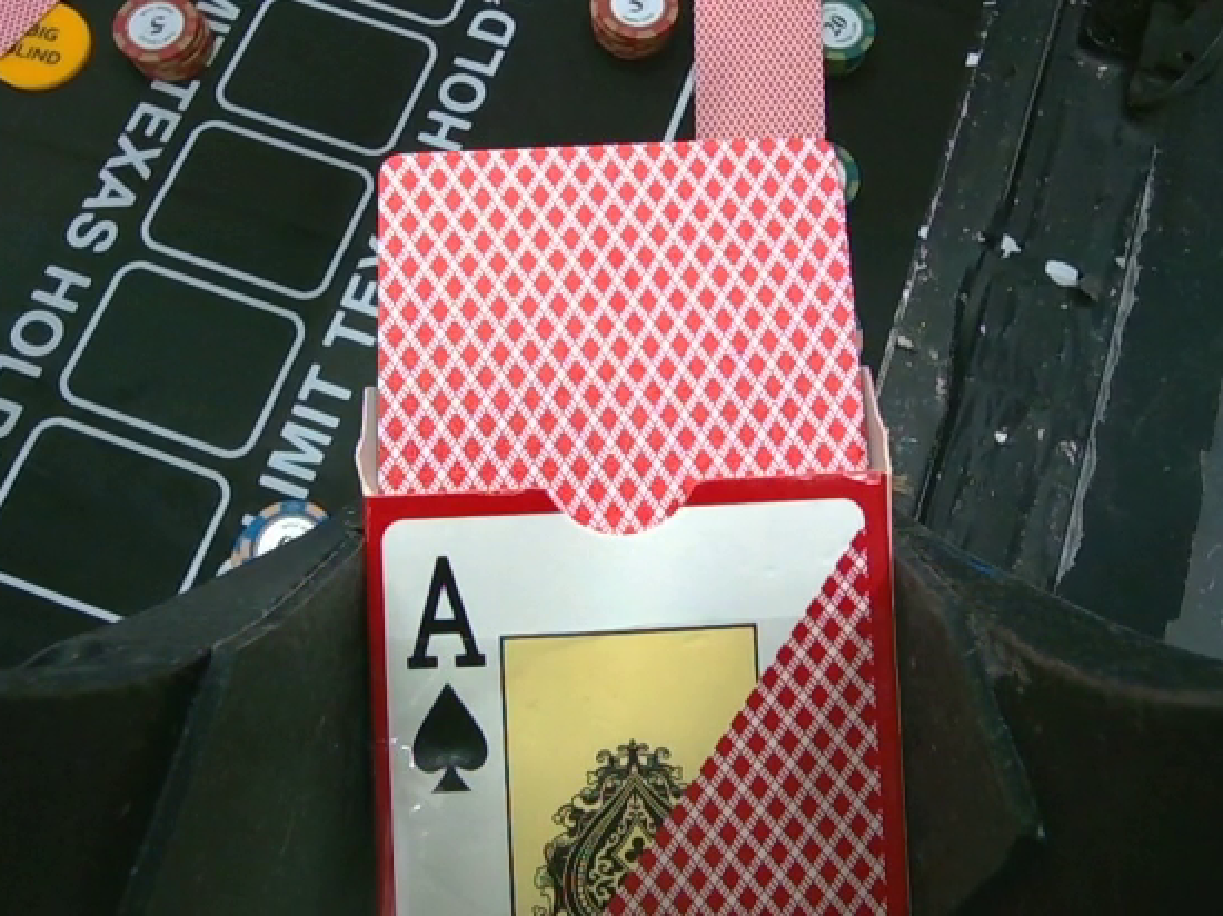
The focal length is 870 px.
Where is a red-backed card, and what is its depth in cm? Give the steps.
Pixel: (757, 27)
Edges: (697, 59), (821, 56)
Size in pixels = √((821 - 697)² + (59 - 56)²) = 124 px
True size ≈ 6.2 cm
Distance = focal length · true size / size in pixels = 870 · 6.2 / 124 = 43.5 cm
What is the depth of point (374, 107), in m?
0.428
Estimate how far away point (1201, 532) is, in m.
0.394
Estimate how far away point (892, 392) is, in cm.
41.2
